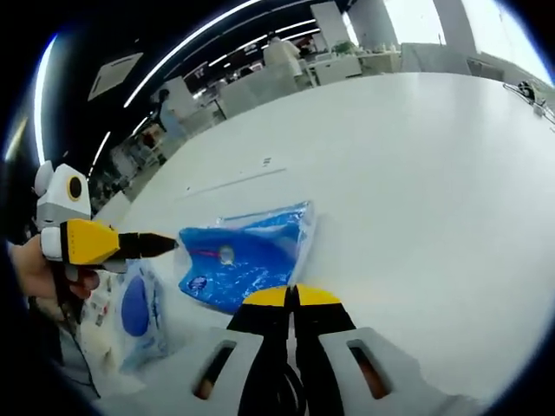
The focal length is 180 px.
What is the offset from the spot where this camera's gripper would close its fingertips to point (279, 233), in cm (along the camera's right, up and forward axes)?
(-1.7, 3.2, 1.0)

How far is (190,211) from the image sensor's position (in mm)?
287

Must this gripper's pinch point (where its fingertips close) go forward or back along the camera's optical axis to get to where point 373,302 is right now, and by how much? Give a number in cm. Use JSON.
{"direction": "back", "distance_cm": 2.6}

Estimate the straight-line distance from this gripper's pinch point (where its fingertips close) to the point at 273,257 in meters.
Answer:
0.027

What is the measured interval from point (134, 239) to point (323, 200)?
20.2 centimetres

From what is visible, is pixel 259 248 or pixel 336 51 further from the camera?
pixel 336 51

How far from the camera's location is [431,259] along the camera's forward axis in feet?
0.332

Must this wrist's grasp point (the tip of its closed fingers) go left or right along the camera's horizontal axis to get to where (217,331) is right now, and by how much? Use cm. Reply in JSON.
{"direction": "left", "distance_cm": 3.9}

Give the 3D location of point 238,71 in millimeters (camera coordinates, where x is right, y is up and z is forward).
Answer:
(-807, 2200, 2410)

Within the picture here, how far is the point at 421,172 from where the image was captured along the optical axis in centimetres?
16.0

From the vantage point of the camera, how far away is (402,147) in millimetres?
198

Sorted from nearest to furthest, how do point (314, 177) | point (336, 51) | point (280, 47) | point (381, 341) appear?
1. point (381, 341)
2. point (314, 177)
3. point (280, 47)
4. point (336, 51)

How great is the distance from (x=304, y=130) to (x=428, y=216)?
0.277m

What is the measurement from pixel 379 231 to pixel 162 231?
344mm

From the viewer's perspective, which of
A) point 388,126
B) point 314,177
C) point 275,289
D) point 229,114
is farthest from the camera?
point 229,114

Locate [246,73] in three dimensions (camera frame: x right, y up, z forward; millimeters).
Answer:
(-624, 2004, 2261)

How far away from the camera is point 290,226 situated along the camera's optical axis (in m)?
0.138

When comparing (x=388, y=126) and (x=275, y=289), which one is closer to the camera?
(x=275, y=289)

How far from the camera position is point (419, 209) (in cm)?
13.4

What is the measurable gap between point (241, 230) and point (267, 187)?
0.337ft

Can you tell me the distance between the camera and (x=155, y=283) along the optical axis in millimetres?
178

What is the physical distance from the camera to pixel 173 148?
10.759 feet

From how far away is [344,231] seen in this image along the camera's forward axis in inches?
6.01

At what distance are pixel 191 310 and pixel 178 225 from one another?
0.170m

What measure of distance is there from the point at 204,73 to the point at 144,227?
11.013 feet

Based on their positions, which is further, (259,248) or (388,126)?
(388,126)

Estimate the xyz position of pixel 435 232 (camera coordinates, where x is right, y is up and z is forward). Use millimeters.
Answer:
(122, -25, 112)
